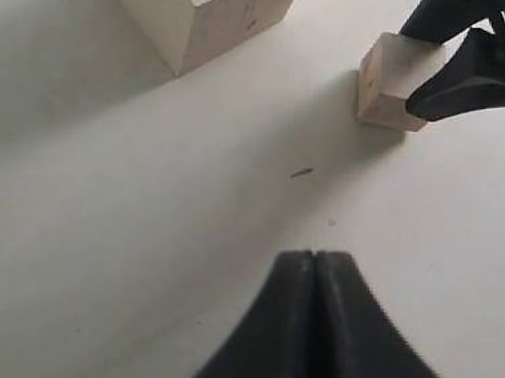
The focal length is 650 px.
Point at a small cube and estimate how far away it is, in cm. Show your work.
Position in the image: (400, 63)
Edge pixels: (387, 128), (410, 39)
Span in the image = sqrt((410 - 387)^2 + (128 - 39)^2) = 92 px
True span ≈ 5.5 cm
Distance from the camera = focal length * true span / span in the image = 650 * 5.5 / 92 = 38.9 cm
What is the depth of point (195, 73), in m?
0.369
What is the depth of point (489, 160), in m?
0.404
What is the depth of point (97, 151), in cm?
33.8
